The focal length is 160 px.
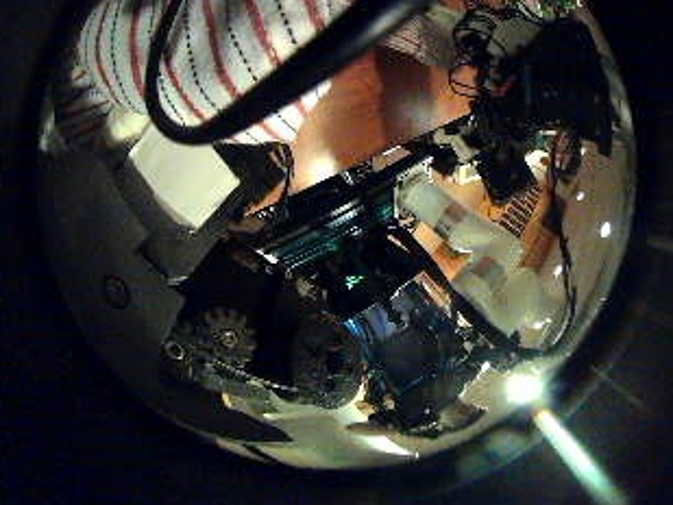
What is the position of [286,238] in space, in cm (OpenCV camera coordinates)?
(-10.6, -2.6, 35.5)

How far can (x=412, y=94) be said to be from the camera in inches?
5.71

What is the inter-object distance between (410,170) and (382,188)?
86 mm

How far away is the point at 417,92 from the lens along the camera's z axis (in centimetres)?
14.4

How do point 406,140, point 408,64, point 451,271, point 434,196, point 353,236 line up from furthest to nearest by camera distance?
point 451,271 > point 353,236 > point 434,196 > point 406,140 > point 408,64

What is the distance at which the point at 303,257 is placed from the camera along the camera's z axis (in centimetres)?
44.1

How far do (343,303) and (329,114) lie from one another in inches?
17.18

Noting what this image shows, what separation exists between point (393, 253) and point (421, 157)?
29.3 centimetres

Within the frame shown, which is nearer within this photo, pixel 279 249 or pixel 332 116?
pixel 332 116

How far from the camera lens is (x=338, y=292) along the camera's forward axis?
504 millimetres

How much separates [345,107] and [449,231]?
32.5cm

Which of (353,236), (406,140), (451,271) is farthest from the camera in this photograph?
(451,271)

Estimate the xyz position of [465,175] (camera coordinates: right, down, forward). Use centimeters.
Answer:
(65.1, -30.8, 63.1)

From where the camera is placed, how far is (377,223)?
0.461m

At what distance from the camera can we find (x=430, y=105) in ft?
0.556

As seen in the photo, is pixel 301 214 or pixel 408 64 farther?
pixel 301 214

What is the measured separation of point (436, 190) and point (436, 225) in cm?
8.8

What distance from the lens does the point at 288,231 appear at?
348 mm

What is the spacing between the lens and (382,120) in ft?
0.545

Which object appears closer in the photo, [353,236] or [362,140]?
[362,140]

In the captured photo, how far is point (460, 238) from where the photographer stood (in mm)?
304

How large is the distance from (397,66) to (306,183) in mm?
206

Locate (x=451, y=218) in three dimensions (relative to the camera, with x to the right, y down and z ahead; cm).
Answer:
(24.6, -4.9, 31.2)
